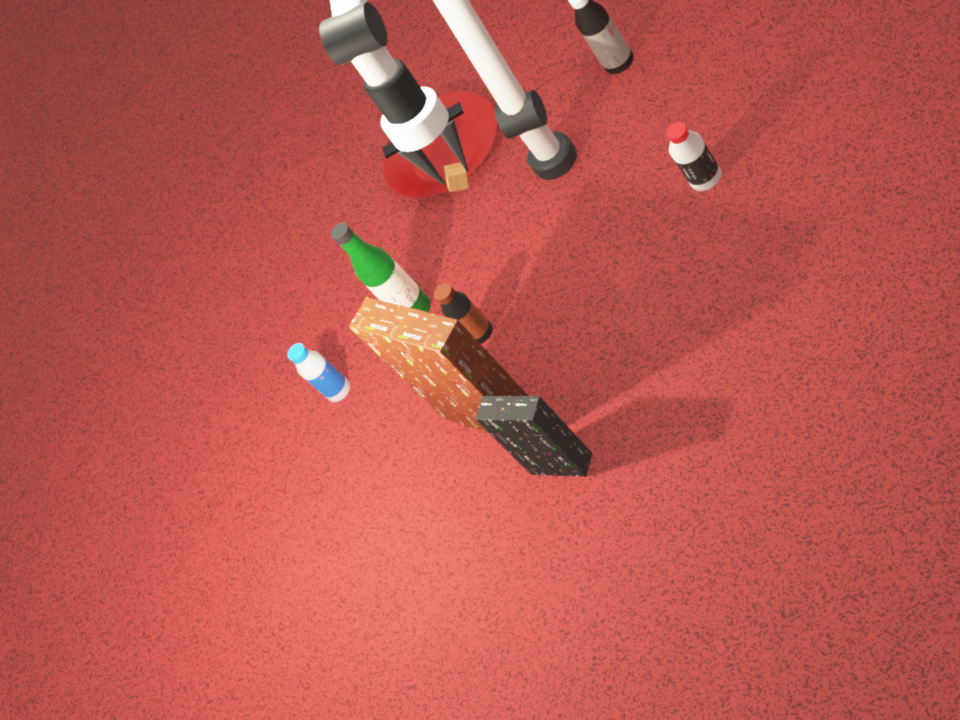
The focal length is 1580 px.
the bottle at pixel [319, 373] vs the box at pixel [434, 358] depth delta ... 0.34 m.
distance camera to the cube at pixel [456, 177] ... 2.14 m.
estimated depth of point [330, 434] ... 2.53 m.
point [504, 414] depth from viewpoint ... 2.15 m.
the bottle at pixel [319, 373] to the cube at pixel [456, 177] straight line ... 0.51 m.
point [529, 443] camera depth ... 2.20 m.
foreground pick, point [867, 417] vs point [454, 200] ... Point [867, 417].
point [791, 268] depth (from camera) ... 2.26 m.
